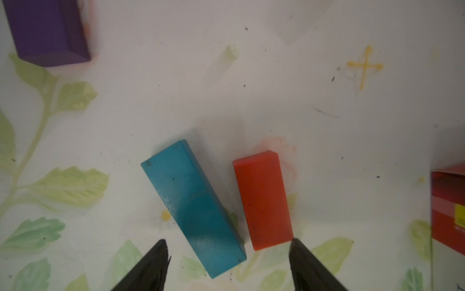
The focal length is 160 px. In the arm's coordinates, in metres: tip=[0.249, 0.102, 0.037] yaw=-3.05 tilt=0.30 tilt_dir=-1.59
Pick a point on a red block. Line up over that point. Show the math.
Red block: at (257, 169)
Where the gripper would land: (228, 226)
Gap right in the picture ≈ 0.019 m
Gap up in the picture ≈ 0.037 m
Picture right, in the arm's axes = (cos(yaw), sin(yaw)) = (cos(-3.05), sin(-3.05)) = (-0.996, -0.091)
Picture up, in the arm's axes = (-sin(yaw), cos(yaw)) = (0.091, -0.996)
Move = gap right × picture right + gap up × picture up = 0.019 × (-0.996, -0.091) + 0.037 × (0.091, -0.996) = (-0.016, -0.039) m
Target = tip + move = (0.249, 0.102) + (-0.016, -0.039) = (0.233, 0.063) m
Length of the move = √((-0.016)² + (-0.039)²) = 0.042 m
Lined up before the move (within 0.02 m)? 0.042 ≥ 0.02, so no
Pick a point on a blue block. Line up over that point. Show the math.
Blue block: at (173, 171)
Where the gripper would land: (228, 226)
Gap right in the picture ≈ -0.035 m
Gap up in the picture ≈ 0.036 m
Picture right, in the arm's axes = (cos(yaw), sin(yaw)) = (cos(-3.05), sin(-3.05)) = (-0.996, -0.091)
Picture up, in the arm's axes = (-sin(yaw), cos(yaw)) = (0.091, -0.996)
Move = gap right × picture right + gap up × picture up = -0.035 × (-0.996, -0.091) + 0.036 × (0.091, -0.996) = (0.038, -0.033) m
Target = tip + move = (0.249, 0.102) + (0.038, -0.033) = (0.287, 0.069) m
Length of the move = √(0.038² + (-0.033)²) = 0.050 m
Lined up before the move (within 0.02 m)? 0.050 ≥ 0.02, so no
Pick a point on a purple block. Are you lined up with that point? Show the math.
Purple block: at (46, 25)
Where the gripper would land: (228, 226)
Gap right in the picture ≈ -0.098 m
Gap up in the picture ≈ 0.111 m
Picture right, in the arm's axes = (cos(yaw), sin(yaw)) = (cos(-3.05), sin(-3.05)) = (-0.996, -0.091)
Picture up, in the arm's axes = (-sin(yaw), cos(yaw)) = (0.091, -0.996)
Move = gap right × picture right + gap up × picture up = -0.098 × (-0.996, -0.091) + 0.111 × (0.091, -0.996) = (0.108, -0.102) m
Target = tip + move = (0.249, 0.102) + (0.108, -0.102) = (0.357, 0.000) m
Length of the move = √(0.108² + (-0.102)²) = 0.149 m
Lined up (within 0.02 m)? 0.149 ≥ 0.02, so no
